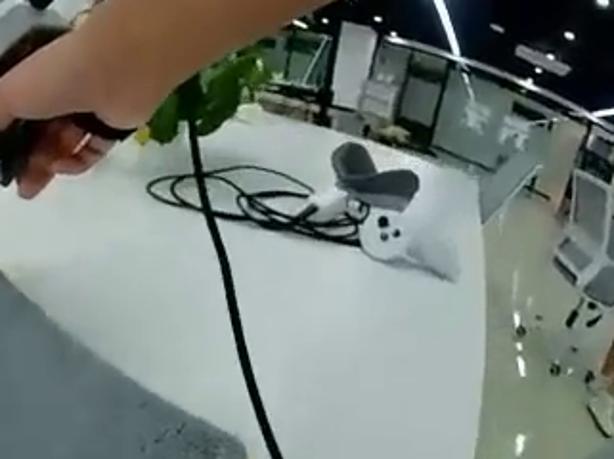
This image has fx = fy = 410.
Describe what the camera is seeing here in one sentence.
A person's arm reaches across a white table holding a coiled black cable and a white and grey device with dark round spots, with green leaves behind and an office in the background.
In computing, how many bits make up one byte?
Eight bits
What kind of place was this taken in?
An indoor office
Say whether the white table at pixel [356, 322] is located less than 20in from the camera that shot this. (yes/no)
yes
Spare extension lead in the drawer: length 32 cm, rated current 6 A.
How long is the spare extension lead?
32 cm
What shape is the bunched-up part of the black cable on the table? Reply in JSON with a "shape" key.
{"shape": "loose oval loops"}
